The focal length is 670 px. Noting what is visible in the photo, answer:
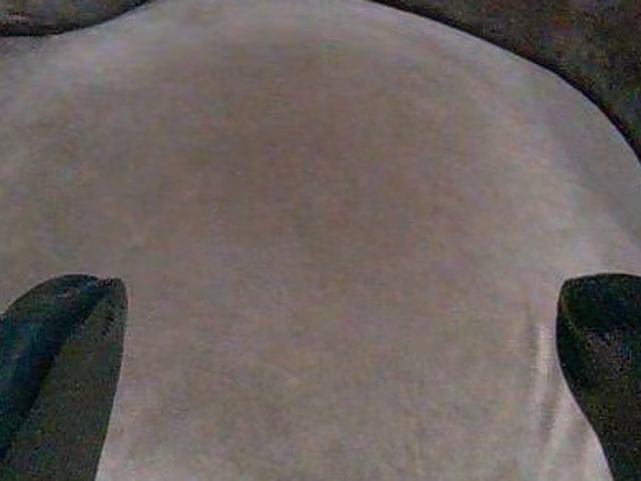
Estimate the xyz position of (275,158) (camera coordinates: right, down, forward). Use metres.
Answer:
(-0.035, -0.062, 0.505)

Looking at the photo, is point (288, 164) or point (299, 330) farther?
point (288, 164)

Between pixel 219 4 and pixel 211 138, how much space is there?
200 millimetres

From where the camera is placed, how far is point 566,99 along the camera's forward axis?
0.603 m

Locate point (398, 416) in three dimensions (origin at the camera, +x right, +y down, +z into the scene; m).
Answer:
(0.047, 0.107, 0.410)

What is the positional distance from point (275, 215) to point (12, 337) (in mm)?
401

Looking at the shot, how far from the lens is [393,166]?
20.15 inches

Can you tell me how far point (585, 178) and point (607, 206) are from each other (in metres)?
0.028

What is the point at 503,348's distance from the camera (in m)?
0.437

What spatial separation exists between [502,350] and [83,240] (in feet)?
0.957

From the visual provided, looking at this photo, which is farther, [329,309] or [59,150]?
[59,150]

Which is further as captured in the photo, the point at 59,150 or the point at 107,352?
the point at 59,150

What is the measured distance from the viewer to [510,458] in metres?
0.408

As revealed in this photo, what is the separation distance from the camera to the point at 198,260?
1.478 feet

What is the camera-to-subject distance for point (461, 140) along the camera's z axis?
54.1cm

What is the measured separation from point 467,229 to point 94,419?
1.379 ft

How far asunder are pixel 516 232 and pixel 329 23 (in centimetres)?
27.4

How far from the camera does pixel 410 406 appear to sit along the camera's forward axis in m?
0.414

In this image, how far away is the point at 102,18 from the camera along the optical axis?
62.7cm

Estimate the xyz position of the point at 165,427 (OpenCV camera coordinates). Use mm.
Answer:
(-96, 115, 405)

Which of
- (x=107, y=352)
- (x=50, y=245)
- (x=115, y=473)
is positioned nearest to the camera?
(x=107, y=352)

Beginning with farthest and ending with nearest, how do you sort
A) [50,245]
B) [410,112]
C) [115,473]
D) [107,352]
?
[410,112] > [50,245] > [115,473] > [107,352]

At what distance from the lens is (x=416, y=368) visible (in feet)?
1.393
